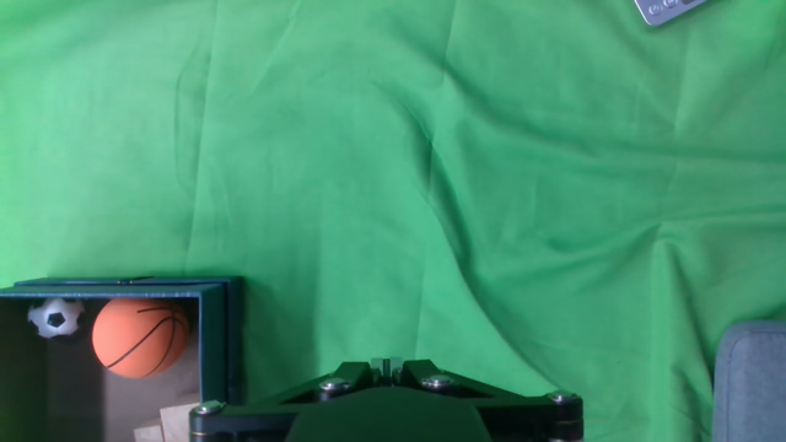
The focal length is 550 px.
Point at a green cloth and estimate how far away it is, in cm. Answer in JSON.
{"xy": [475, 173], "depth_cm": 42.5}
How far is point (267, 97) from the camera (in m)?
0.426
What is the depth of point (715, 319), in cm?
42.5
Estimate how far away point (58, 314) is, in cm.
37.9
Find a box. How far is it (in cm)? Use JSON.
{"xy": [69, 403], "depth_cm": 41.9}
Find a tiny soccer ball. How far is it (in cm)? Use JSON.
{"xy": [55, 314], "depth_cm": 37.7}
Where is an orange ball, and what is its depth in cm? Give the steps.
Location: (140, 329)
Edges: (140, 298), (140, 377)
Span in the image = 377 − 298 = 79 px
Real span ≈ 5.0 cm
Depth = focal length × real span / span in the image = 550 × 5.0 / 79 = 34.8 cm
